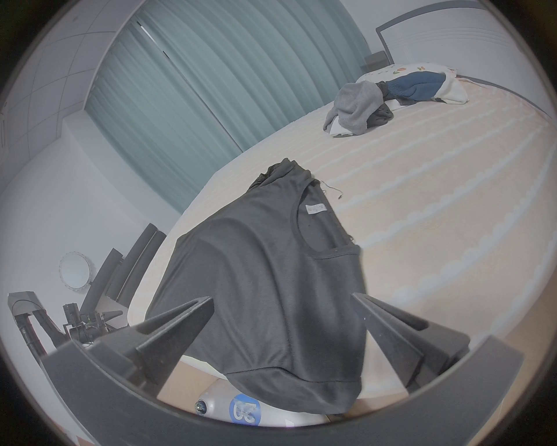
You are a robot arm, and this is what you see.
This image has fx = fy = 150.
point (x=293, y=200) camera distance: 302 millimeters
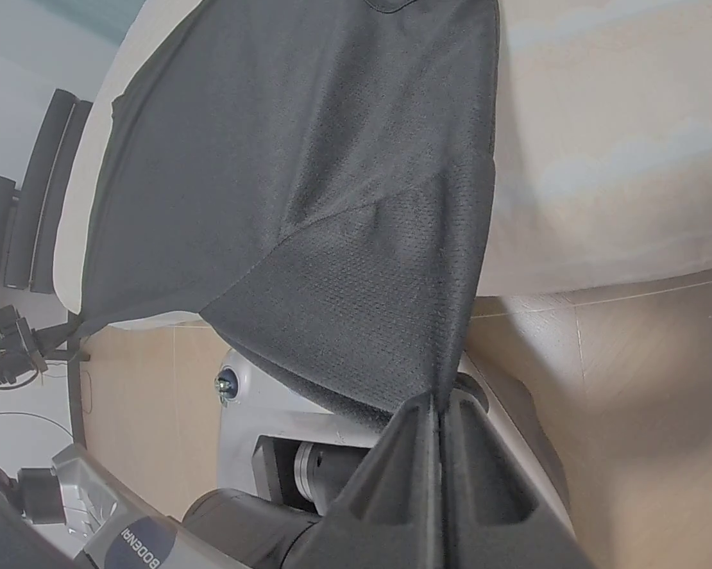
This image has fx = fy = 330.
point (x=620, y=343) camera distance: 415 millimeters
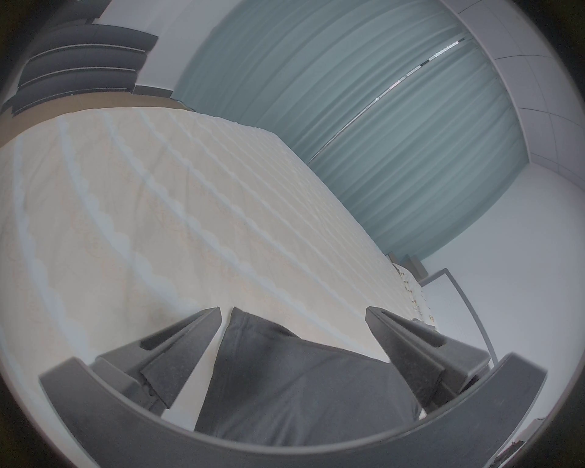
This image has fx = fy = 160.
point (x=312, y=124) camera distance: 1105 millimeters
